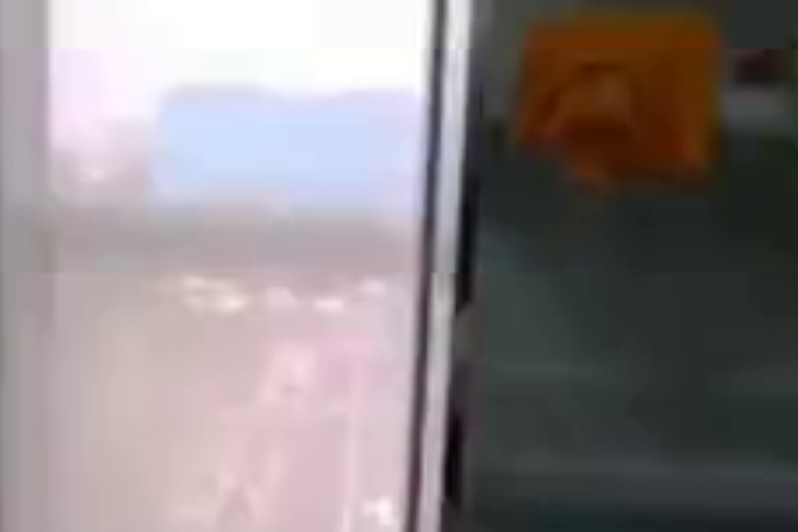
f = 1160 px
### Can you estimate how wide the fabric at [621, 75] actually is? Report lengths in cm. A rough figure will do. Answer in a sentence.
The real-world width of the fabric at [621, 75] is close to 18 centimeters.

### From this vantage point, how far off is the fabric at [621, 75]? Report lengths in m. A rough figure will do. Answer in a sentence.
Measured from the camera, the fabric at [621, 75] is 1.04 meters away.

